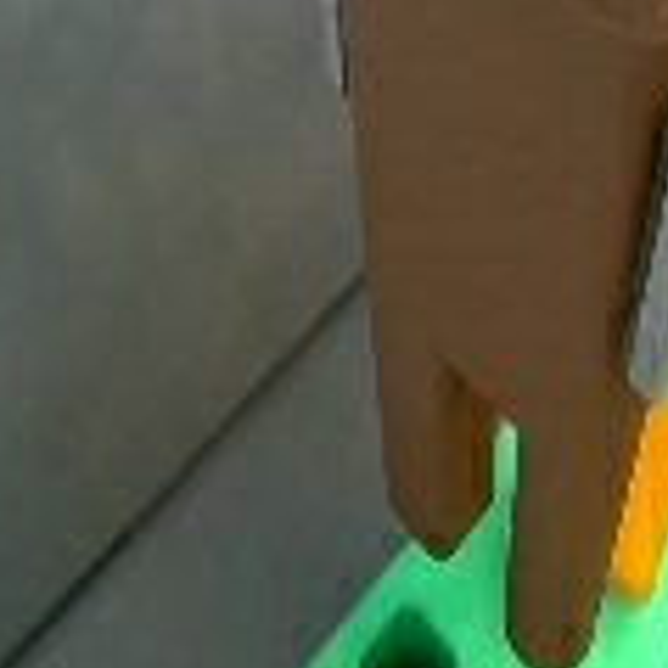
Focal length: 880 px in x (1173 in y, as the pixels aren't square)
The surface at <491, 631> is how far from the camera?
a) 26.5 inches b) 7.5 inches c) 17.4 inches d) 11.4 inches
d
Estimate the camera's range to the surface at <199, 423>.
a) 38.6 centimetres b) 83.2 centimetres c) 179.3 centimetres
a
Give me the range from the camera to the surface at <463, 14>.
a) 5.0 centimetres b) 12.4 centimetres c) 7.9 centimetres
b
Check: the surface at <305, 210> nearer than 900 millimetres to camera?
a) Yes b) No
a
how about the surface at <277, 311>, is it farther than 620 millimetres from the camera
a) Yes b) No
b
